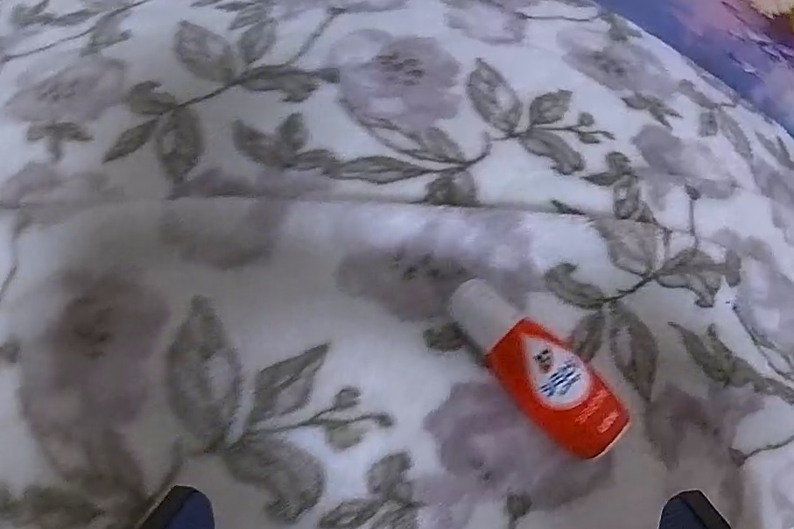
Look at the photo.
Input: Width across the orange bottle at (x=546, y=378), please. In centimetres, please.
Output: 2.6 centimetres or so.
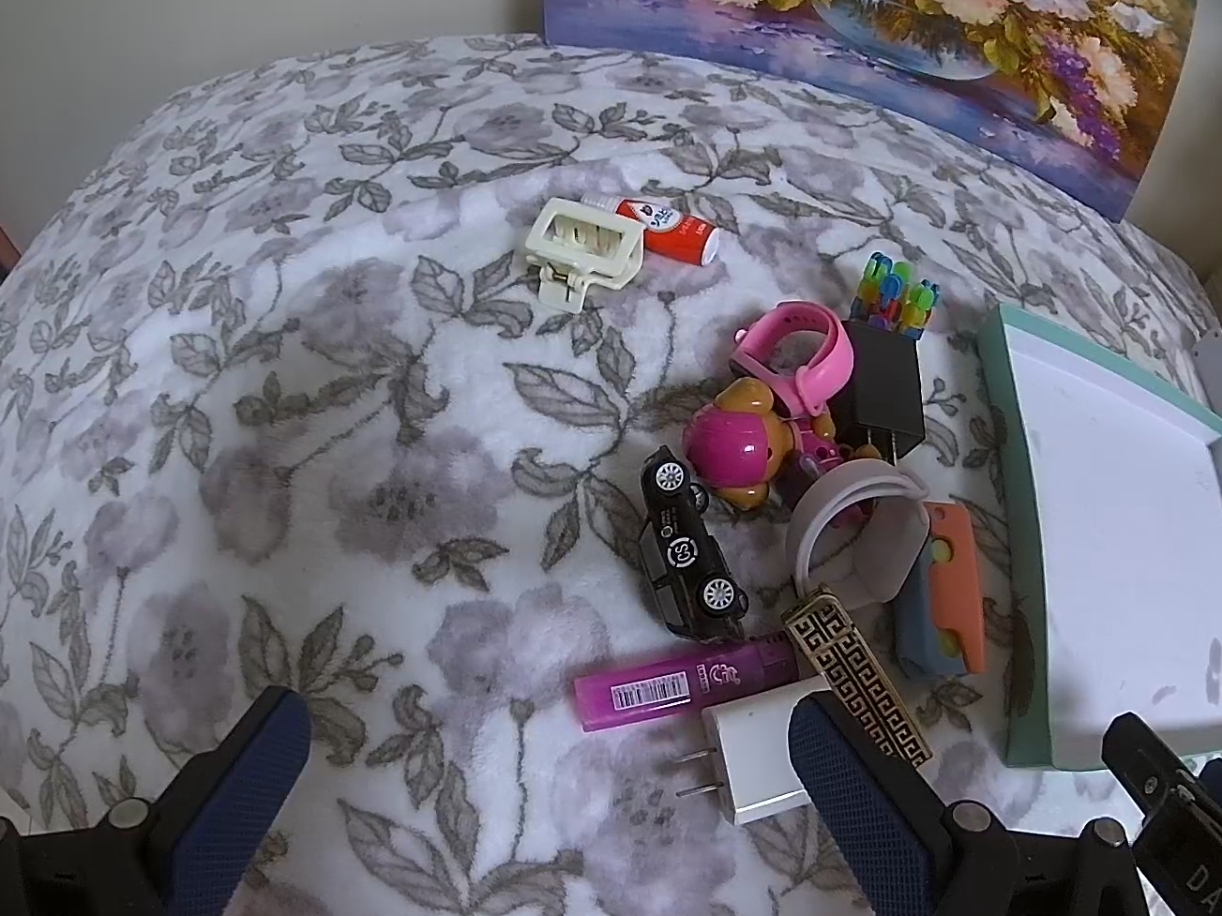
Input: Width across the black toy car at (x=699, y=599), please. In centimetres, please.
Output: 2.6 centimetres or so.
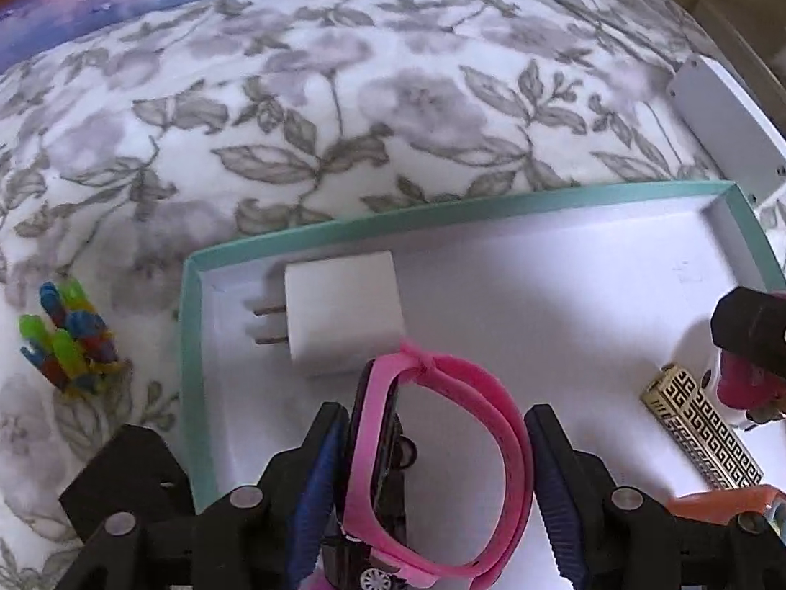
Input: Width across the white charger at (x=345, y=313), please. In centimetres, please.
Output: 4.1 centimetres or so.
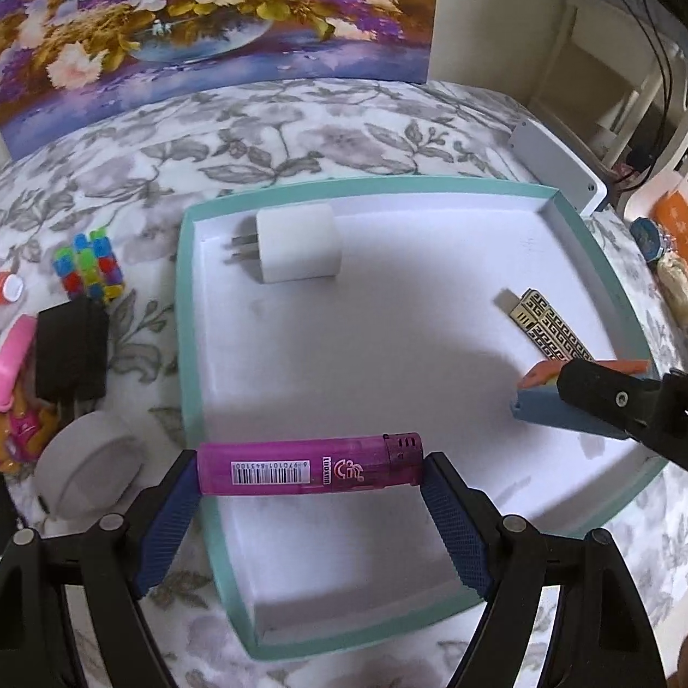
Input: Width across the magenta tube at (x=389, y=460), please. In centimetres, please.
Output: 1.8 centimetres or so.
